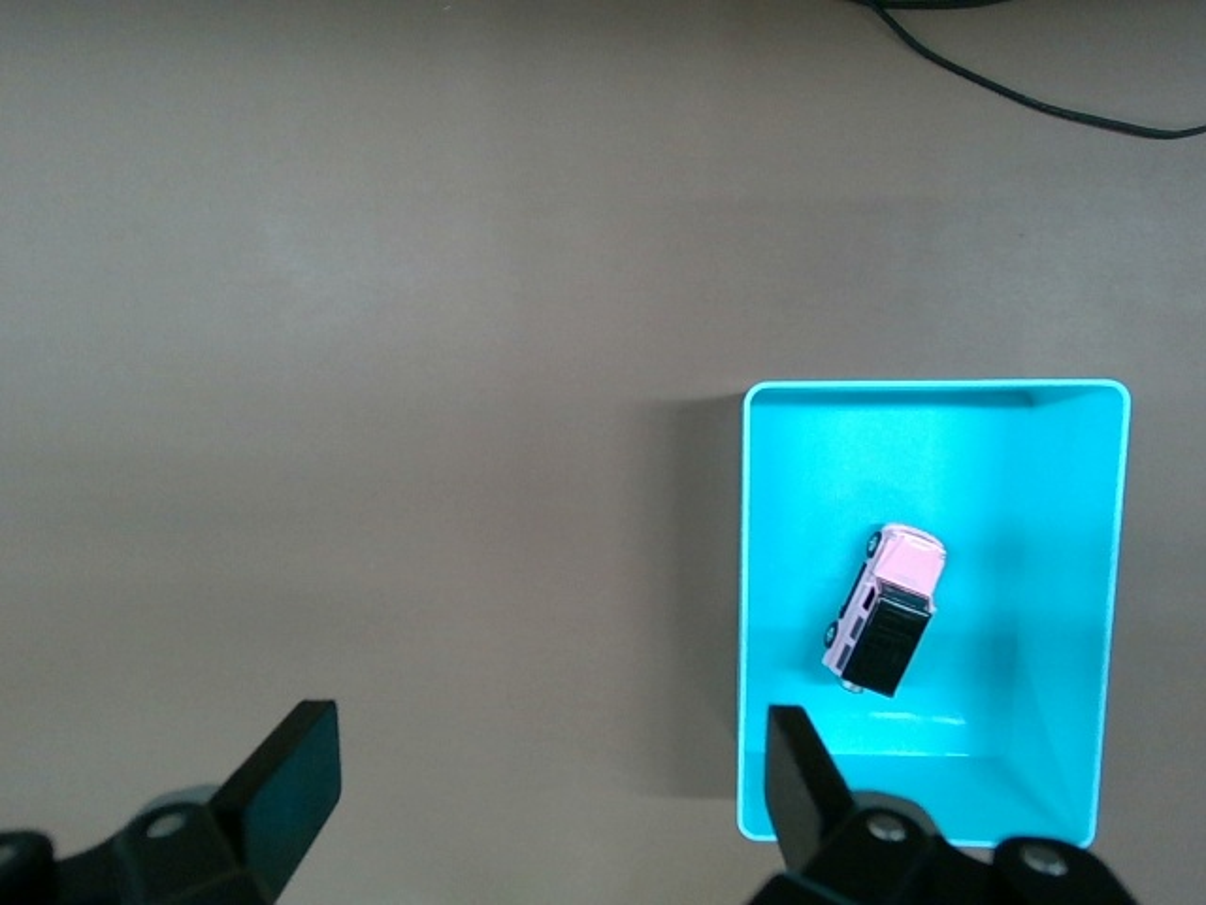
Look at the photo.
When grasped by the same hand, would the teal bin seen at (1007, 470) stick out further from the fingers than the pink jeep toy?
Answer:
yes
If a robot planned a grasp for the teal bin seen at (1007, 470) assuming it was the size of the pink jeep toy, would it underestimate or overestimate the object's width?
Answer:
underestimate
